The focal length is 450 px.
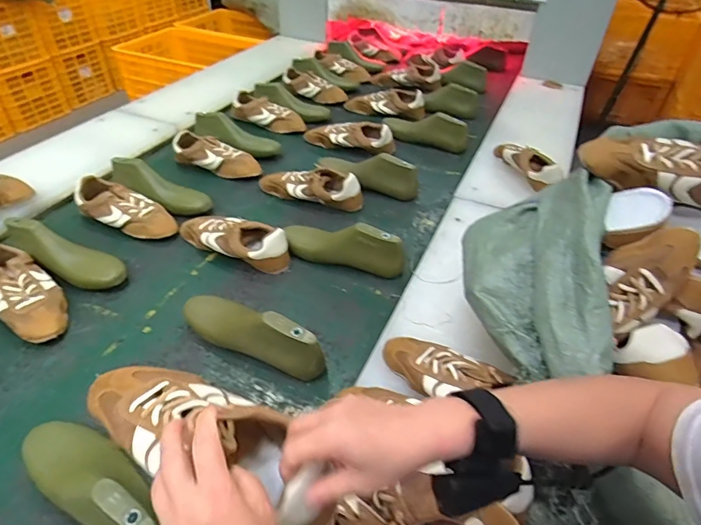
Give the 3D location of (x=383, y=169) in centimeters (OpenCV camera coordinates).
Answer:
(8.2, -23.5, 113.3)

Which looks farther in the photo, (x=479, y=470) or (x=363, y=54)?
(x=363, y=54)

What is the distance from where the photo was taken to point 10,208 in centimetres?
97.6

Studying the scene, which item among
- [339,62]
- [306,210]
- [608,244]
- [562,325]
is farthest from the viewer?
[339,62]

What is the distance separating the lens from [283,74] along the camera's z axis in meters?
1.648

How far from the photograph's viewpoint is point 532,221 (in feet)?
2.171

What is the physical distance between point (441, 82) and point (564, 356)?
150.9cm

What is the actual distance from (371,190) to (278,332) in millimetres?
573

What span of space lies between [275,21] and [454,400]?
2.489 metres

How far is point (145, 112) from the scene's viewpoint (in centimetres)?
140.3

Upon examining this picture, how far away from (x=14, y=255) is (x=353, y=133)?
2.857 feet

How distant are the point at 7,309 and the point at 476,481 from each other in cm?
82.2

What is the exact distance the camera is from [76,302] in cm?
84.6

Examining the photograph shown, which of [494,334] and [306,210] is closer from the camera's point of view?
[494,334]

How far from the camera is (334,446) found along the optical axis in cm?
33.1

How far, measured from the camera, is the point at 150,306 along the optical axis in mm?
850

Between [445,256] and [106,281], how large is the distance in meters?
0.666

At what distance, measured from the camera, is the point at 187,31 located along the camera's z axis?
7.363 ft

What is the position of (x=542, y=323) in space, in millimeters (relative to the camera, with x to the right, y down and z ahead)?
(236, 75, 551)

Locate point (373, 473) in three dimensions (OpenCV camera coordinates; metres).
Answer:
(0.017, 0.156, 0.330)

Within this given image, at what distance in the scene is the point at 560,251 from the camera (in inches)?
22.37

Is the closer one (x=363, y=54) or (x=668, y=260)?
(x=668, y=260)

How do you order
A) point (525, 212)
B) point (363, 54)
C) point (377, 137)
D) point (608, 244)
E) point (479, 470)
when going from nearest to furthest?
point (479, 470)
point (608, 244)
point (525, 212)
point (377, 137)
point (363, 54)
